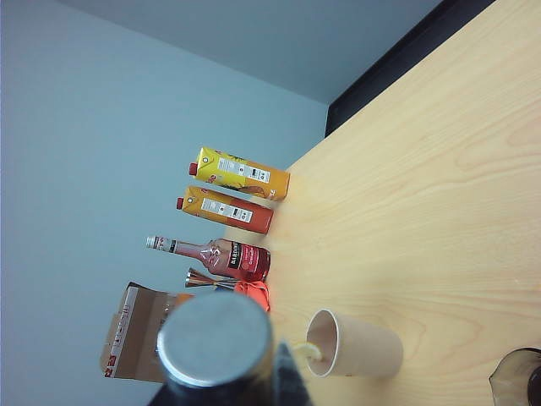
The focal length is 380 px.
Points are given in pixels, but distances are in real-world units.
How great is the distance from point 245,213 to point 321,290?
37.7 cm

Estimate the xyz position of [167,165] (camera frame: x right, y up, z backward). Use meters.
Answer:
(-0.539, 0.183, -1.929)

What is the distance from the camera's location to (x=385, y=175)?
569 millimetres

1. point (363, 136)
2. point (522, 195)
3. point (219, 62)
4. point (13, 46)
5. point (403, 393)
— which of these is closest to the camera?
point (522, 195)

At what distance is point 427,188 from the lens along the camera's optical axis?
1.560 ft

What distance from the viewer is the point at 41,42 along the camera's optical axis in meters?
1.853

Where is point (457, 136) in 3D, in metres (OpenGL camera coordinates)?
(0.212, 0.076, -0.449)

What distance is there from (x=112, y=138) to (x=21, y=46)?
0.592 meters

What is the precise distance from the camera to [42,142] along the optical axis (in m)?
1.730

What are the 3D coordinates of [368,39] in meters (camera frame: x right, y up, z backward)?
(0.466, 0.815, -1.939)

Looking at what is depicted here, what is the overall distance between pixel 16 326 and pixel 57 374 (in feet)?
0.816

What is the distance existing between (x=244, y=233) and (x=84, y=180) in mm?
963

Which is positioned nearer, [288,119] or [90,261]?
[90,261]

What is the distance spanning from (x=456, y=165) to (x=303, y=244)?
0.389 metres

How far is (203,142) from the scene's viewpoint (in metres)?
2.038

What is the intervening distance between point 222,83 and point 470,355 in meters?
2.063

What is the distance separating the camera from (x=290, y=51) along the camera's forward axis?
207.1 cm

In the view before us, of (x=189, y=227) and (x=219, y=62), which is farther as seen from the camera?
(x=219, y=62)

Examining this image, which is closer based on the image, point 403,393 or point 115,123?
point 403,393

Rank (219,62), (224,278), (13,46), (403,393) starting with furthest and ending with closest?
1. (219,62)
2. (13,46)
3. (224,278)
4. (403,393)

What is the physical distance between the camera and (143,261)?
69.26 inches

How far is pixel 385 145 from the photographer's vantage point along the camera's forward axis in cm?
58.7

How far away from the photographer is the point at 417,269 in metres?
0.455
